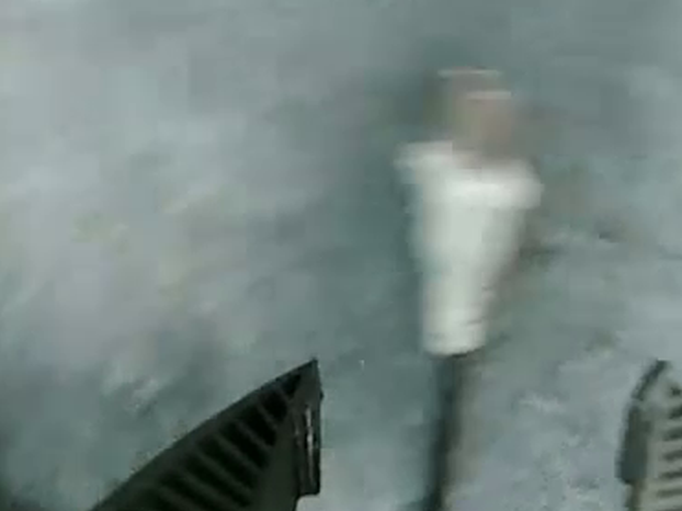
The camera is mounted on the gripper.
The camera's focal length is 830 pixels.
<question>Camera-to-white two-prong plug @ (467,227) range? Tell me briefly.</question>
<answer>Depth: 6.3 inches.</answer>
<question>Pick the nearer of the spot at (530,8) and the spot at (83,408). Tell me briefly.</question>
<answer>Should be the spot at (530,8).</answer>
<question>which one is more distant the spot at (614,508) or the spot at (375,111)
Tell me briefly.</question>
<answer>The spot at (614,508).</answer>
